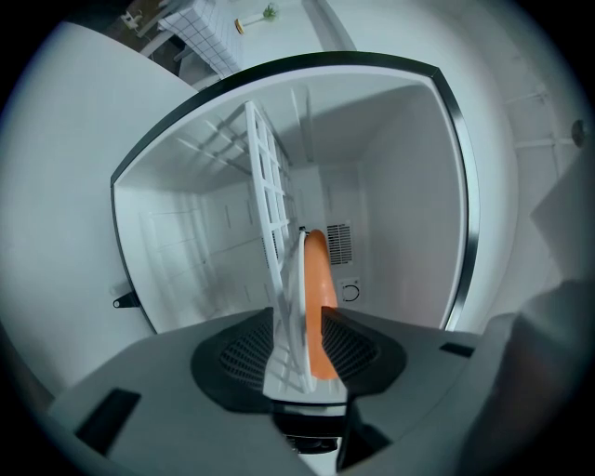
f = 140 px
Operator: Quick one: depth of the spot at pixel x=400, y=247 in centimetres? Use a full sentence.
Robot: The distance between the camera and the spot at pixel x=400, y=247 comes out to 16.8 centimetres.
Operator: Quick one: depth of the spot at pixel x=415, y=166 in centimetres? Use a full sentence.
Robot: The distance between the camera and the spot at pixel x=415, y=166 comes out to 11.0 centimetres.
Operator: Quick one: depth of the spot at pixel x=300, y=125 in centimetres? Use a full sentence.
Robot: The distance between the camera and the spot at pixel x=300, y=125 comes out to 13.0 centimetres.
Operator: Quick one: depth of the spot at pixel x=388, y=192 in centimetres? Use a full sentence.
Robot: The distance between the camera and the spot at pixel x=388, y=192 comes out to 18.0 centimetres.
